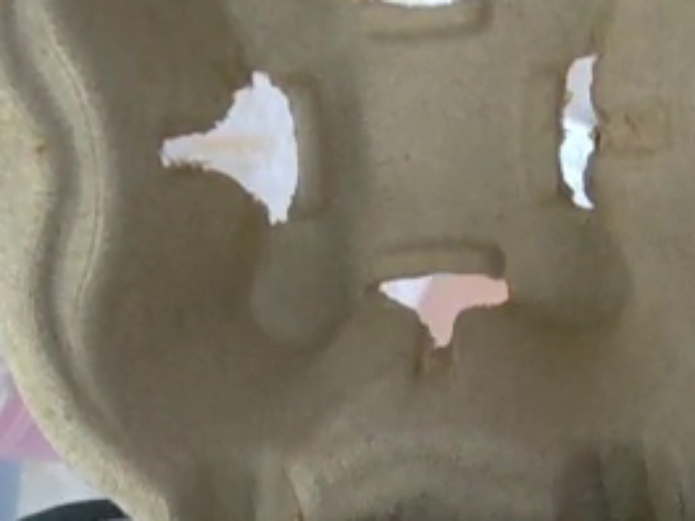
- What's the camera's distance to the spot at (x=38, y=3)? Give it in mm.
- 139 millimeters
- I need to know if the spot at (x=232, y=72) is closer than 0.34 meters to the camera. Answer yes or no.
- yes
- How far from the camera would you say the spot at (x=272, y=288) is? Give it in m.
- 0.165 meters
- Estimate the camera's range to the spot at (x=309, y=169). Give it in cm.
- 16.8 centimeters
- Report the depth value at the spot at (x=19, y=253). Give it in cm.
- 14.0 centimeters
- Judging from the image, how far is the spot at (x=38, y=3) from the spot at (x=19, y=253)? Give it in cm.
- 2.9 centimeters
